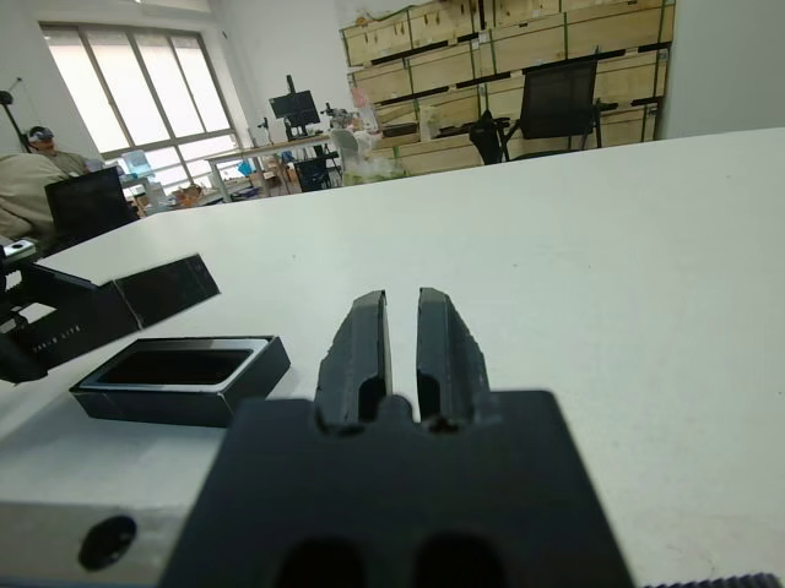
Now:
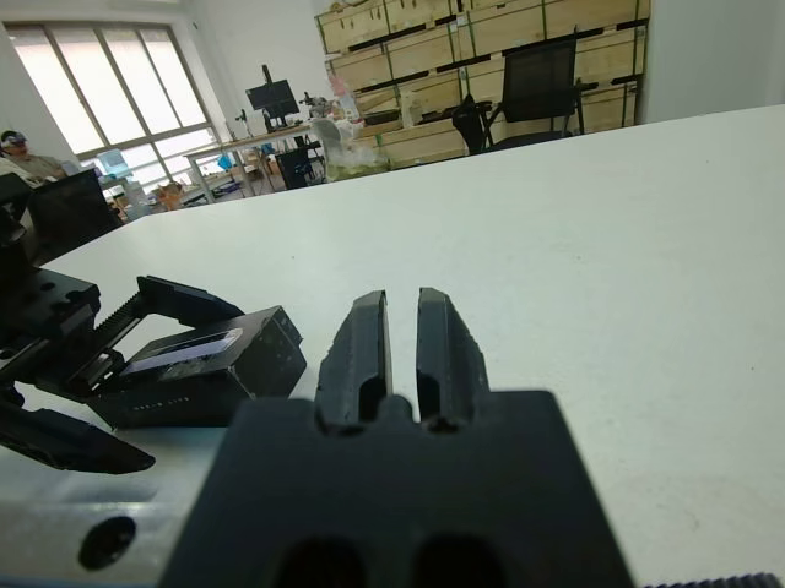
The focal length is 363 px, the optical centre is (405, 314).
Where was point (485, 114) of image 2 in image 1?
[502, 130]
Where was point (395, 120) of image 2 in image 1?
[413, 133]
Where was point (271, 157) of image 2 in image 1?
[290, 165]
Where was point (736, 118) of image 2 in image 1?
[759, 137]
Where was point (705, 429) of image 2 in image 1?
[724, 458]
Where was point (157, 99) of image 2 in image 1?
[183, 104]
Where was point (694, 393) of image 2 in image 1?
[712, 417]
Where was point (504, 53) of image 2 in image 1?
[524, 71]
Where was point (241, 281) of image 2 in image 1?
[241, 278]
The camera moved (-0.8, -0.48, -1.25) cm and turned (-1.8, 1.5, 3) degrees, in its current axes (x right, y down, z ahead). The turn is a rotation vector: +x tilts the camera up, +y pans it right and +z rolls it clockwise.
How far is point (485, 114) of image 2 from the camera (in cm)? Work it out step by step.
Match in image 1: (502, 130)
Lens distortion: small
With the camera's turn undone = (502, 130) rotated by (1.8, -1.5, -3) degrees = (483, 112)
Disparity in x = 483 − 485 = -2 px, too small to triangulate
Depth by eye ≈ 221.8 cm
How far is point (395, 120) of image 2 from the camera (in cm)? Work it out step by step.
Match in image 1: (413, 133)
Lens distortion: small
With the camera's turn undone = (413, 133) rotated by (1.8, -1.5, -3) degrees = (394, 119)
Disparity in x = 394 − 395 = -1 px, too small to triangulate
Depth by eye ≈ 256.7 cm
